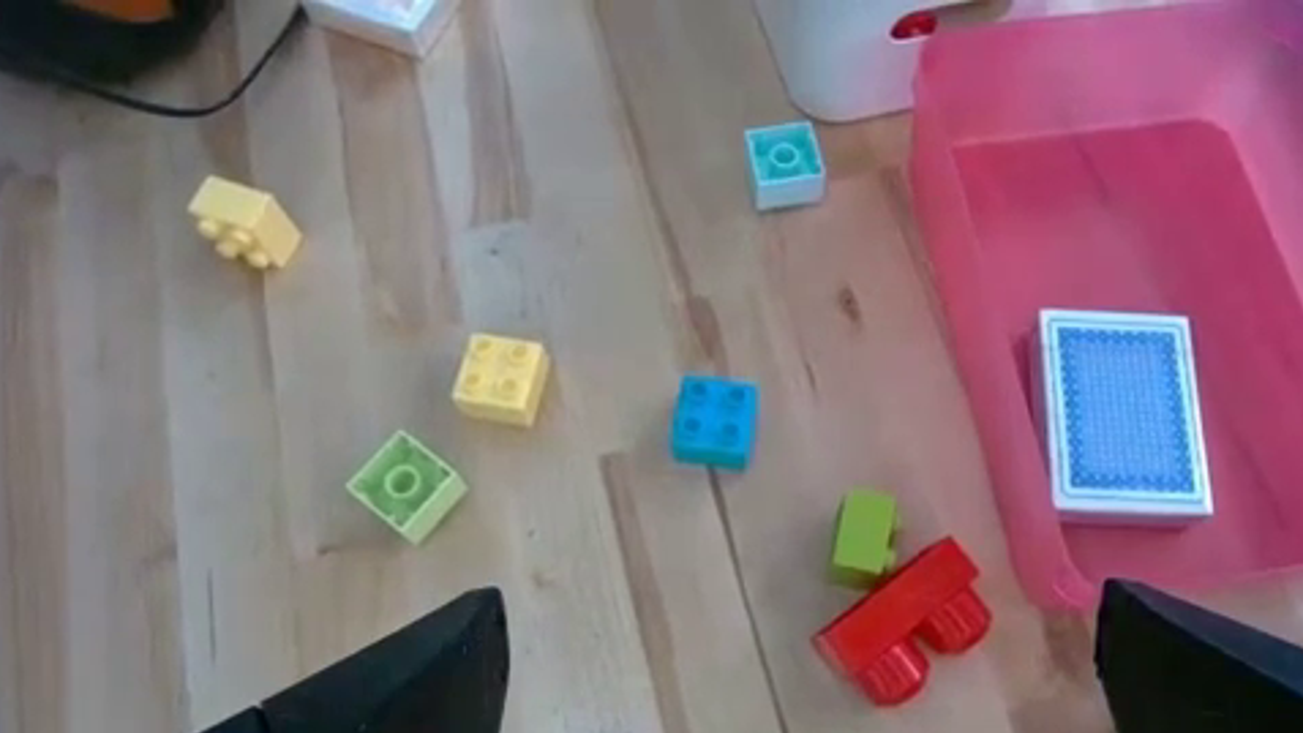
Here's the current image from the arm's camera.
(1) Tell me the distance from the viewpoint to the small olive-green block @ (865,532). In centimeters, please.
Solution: 33.9 cm
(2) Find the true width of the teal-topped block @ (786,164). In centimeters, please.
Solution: 3.3 cm
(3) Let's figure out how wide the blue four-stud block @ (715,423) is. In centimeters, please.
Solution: 3.5 cm
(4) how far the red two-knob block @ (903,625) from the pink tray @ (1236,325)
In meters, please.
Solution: 0.224 m
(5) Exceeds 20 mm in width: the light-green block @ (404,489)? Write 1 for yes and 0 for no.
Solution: 1
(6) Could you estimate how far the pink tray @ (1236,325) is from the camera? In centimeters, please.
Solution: 40.6 cm
